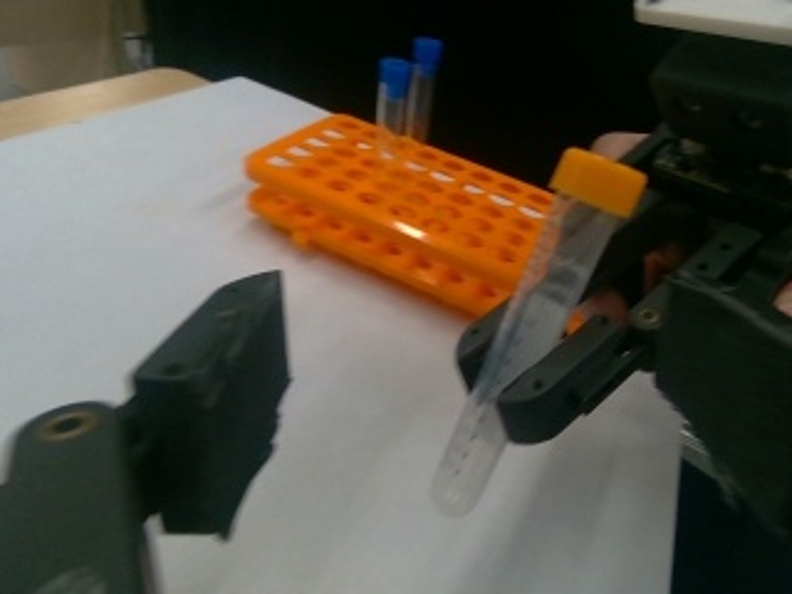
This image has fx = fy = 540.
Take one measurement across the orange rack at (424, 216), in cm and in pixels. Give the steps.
Actual size ≈ 9.0 cm
Edges: (364, 265), (414, 141)
Size in pixels = √((414 − 364)² + (265 − 141)²) = 134 px
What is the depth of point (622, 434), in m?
0.29
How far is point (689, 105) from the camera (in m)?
0.16
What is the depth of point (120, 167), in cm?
39.1
